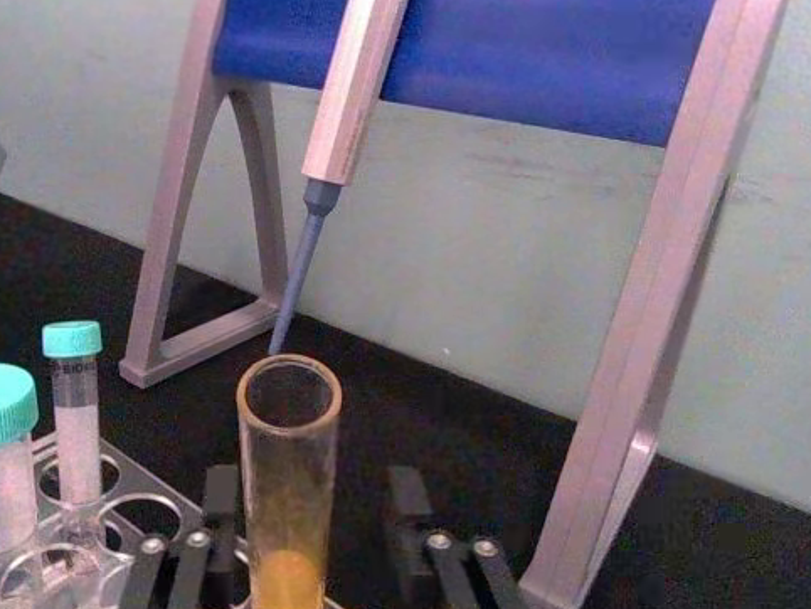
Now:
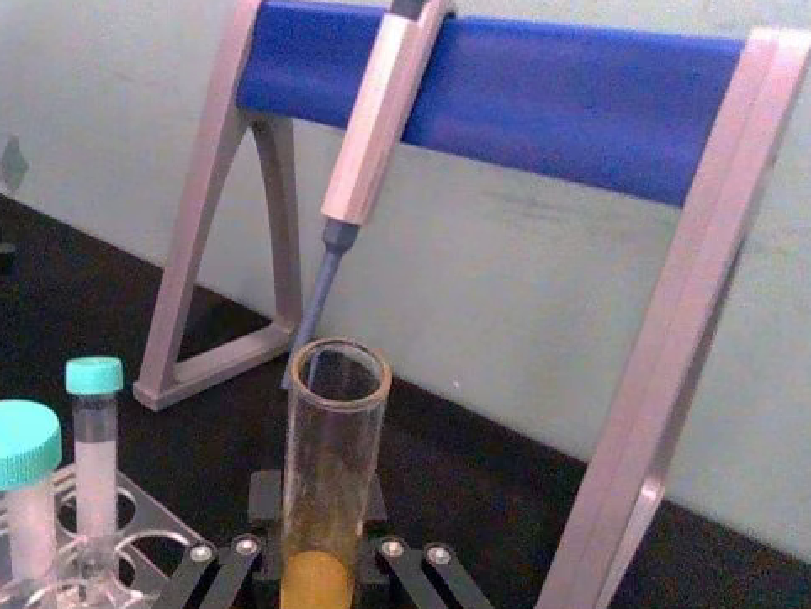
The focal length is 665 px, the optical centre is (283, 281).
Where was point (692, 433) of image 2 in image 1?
[682, 386]
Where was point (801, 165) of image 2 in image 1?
[783, 109]
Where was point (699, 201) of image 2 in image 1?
[681, 140]
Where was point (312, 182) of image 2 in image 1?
[292, 149]
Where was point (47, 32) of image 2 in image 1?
[20, 15]
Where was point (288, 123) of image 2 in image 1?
[266, 90]
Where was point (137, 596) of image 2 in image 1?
[124, 560]
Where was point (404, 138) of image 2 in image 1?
[383, 95]
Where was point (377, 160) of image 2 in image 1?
[356, 116]
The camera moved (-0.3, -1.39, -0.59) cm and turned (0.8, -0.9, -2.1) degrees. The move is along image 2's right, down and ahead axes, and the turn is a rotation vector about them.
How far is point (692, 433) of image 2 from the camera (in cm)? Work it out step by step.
Match in image 1: (682, 386)
Lens distortion: small
With the camera's turn undone = (682, 386) rotated by (-0.8, 0.9, 2.1) degrees = (693, 412)
Shift in y = 412 - 433 = -21 px
Pixels from centre = 412 - 281 = 131 px
Depth = (focal length × move down - pixels from centre × move ahead) / shift = (665 × (-1.39) - 131 × (-0.59)) / (-21) = (-924.35 - (-77.29)) / (-21) = -847.06 / (-21) = 40.3 cm
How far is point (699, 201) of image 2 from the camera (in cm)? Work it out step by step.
Match in image 1: (681, 140)
Lens distortion: small
With the camera's turn undone = (681, 140) rotated by (-0.8, 0.9, 2.1) degrees = (699, 163)
Shift in y = 163 - 201 = -38 px
Pixels from centre = 163 - 281 = -118 px
Depth = (focal length × move down - pixels from centre × move ahead) / shift = (665 × (-1.39) - (-118) × (-0.59)) / (-38) = (-924.35 - 69.62) / (-38) = -993.97 / (-38) = 26.2 cm
